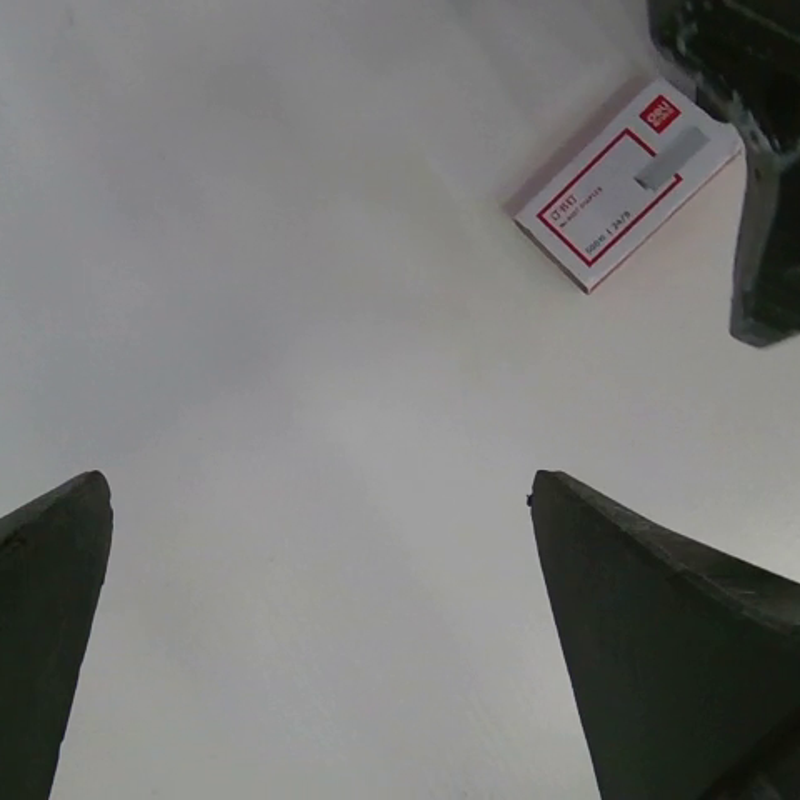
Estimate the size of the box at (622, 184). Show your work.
Actual size ≈ 7.0 cm
Edges: (548, 255), (700, 110)
Apparent size = √((700 - 548)² + (255 - 110)²) = 210 px
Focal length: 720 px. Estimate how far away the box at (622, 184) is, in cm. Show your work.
Distance = focal length × actual size / apparent size = 720 × 7.0 / 210 = 24.0 cm
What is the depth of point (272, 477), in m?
0.298
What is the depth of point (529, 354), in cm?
27.3
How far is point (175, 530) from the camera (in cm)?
31.0
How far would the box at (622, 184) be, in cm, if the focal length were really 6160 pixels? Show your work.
Distance = focal length × actual size / apparent size = 6160 × 7.0 / 210 = 205.3 cm
